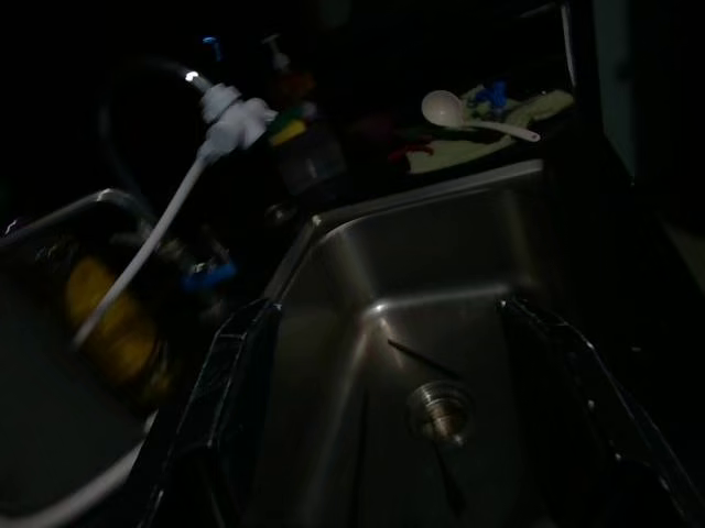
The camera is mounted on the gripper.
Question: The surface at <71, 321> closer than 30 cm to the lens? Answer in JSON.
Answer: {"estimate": false}

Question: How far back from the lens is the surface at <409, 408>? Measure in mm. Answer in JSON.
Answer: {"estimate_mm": 636}

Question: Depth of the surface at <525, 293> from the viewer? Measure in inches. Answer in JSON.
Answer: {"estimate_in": 27.6}

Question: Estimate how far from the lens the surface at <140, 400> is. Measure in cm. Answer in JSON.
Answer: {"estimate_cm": 48.6}

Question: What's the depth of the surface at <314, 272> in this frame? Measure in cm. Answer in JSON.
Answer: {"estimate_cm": 69.9}

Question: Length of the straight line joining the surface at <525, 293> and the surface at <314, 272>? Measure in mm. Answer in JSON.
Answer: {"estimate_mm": 333}

